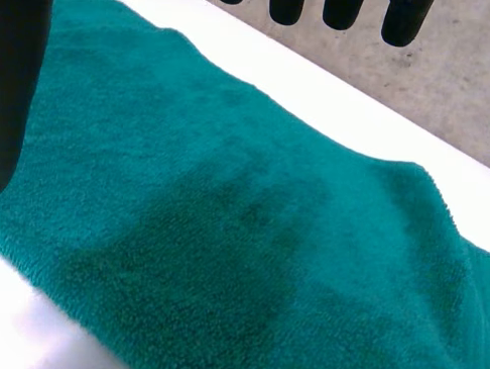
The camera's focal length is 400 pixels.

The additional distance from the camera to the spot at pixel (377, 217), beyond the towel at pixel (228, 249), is 90 mm.
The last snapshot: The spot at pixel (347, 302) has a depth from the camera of 220 mm.
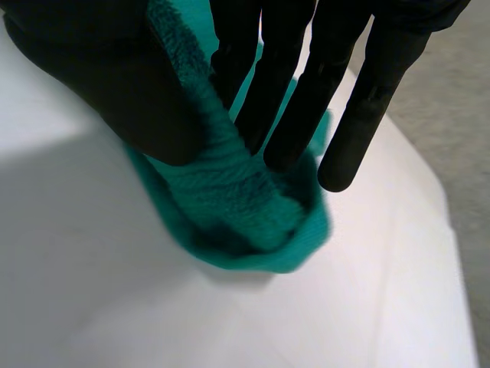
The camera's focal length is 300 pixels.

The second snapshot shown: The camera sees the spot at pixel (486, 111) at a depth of 496 mm.
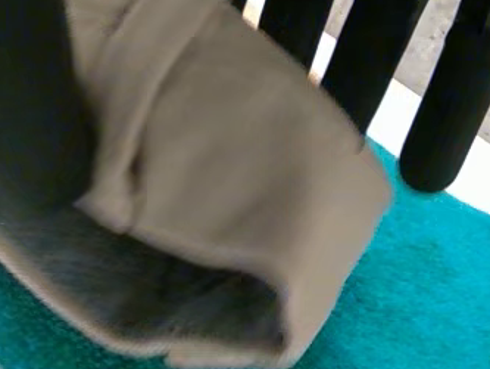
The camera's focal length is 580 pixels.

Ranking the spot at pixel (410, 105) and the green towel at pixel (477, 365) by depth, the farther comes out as the spot at pixel (410, 105).
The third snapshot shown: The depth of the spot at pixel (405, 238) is 292 mm.
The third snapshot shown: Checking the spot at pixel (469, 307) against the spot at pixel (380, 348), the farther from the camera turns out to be the spot at pixel (469, 307).
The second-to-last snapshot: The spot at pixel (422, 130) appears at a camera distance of 551 mm.
